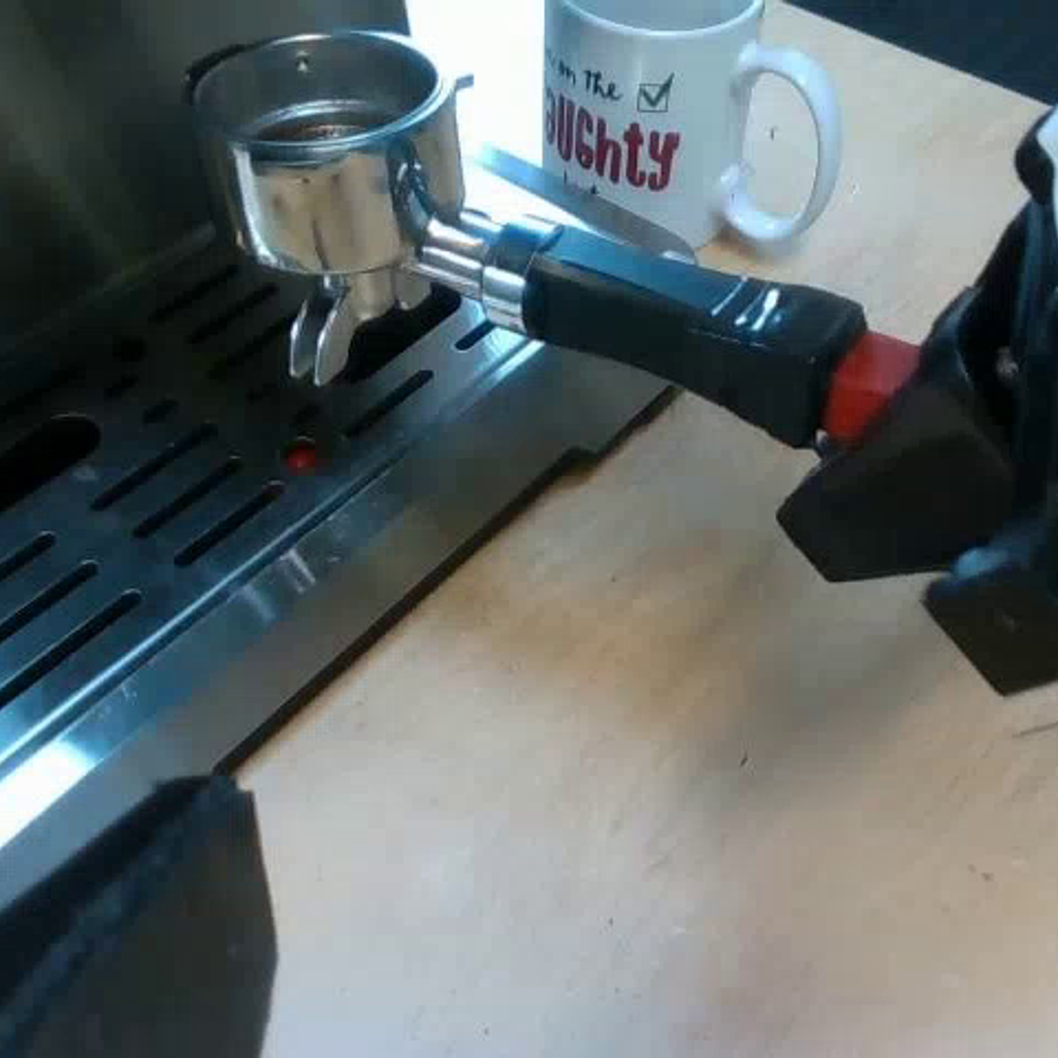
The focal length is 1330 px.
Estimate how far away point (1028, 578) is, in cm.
20.4
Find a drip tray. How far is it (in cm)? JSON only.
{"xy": [166, 530], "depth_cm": 35.2}
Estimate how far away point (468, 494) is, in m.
0.395
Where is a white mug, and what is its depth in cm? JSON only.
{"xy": [646, 98], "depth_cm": 48.1}
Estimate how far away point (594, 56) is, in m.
0.477
